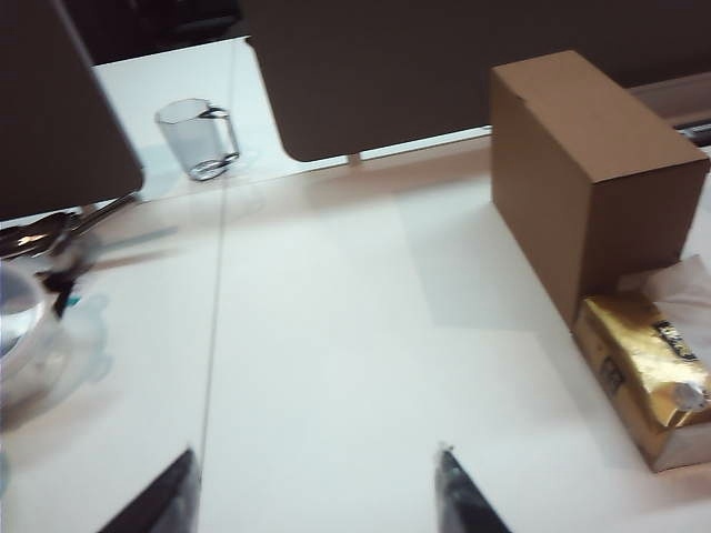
In the comparison between the mug at (200, 139) and the box at (588, 179), the closer to the camera is the box.
Measured from the camera, the spot at pixel (690, 120) is 0.742 metres away.
Taking depth into account, the mug at (200, 139) and the spot at pixel (690, 120) are 0.723 metres apart.
Comparing the spot at pixel (459, 104) and the spot at pixel (246, 149), the more distant object is the spot at pixel (246, 149).
The distance of the box at (588, 179) from the spot at pixel (624, 506) is about 0.241 metres.
